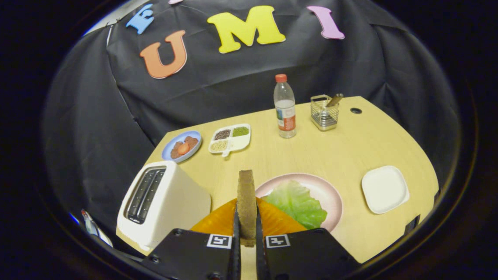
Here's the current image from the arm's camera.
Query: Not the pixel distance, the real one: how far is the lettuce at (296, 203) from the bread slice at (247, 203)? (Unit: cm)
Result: 16.0
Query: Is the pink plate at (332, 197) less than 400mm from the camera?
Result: Yes.
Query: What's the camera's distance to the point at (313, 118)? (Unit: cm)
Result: 48.2
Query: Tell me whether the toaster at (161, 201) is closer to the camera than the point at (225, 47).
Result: Yes.
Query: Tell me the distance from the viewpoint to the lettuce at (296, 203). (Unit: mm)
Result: 226
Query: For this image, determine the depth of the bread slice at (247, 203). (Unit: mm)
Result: 115
